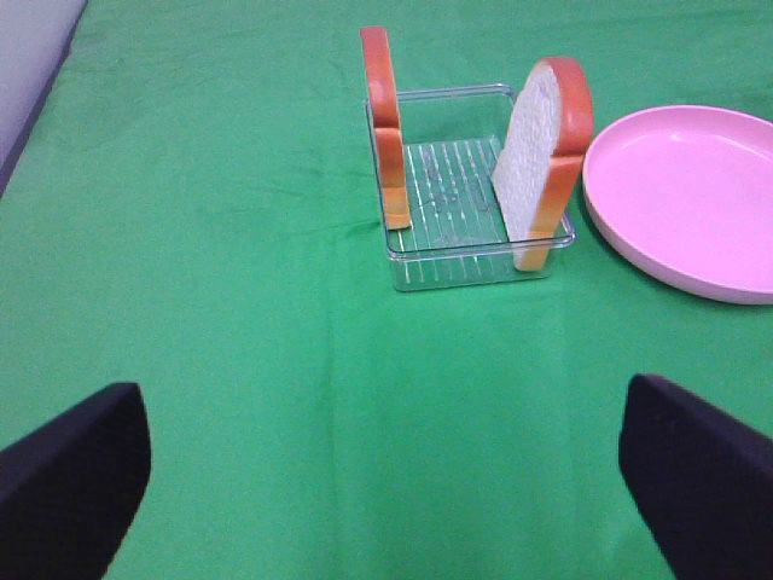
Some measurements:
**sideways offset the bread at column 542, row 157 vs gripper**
10.8 centimeters right

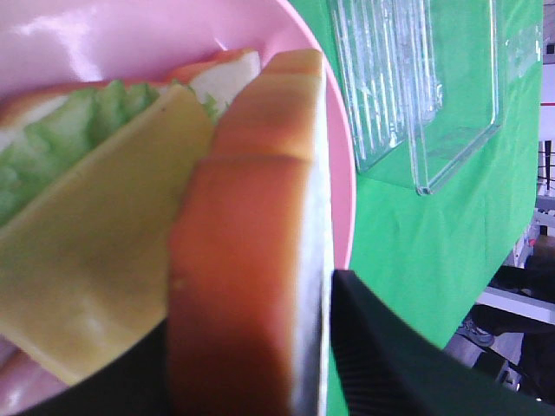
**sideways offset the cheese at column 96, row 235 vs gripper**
5.0 centimeters left

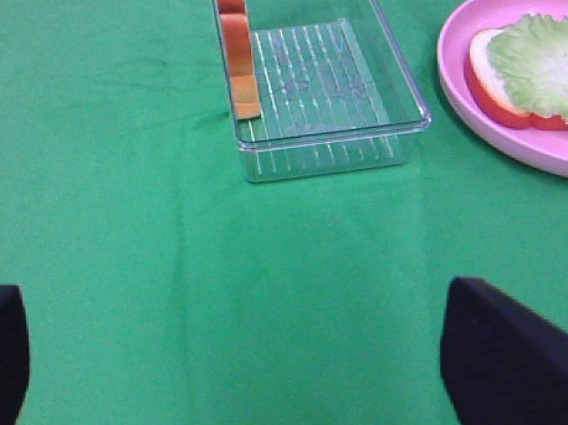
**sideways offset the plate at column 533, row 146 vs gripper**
20.8 centimeters right

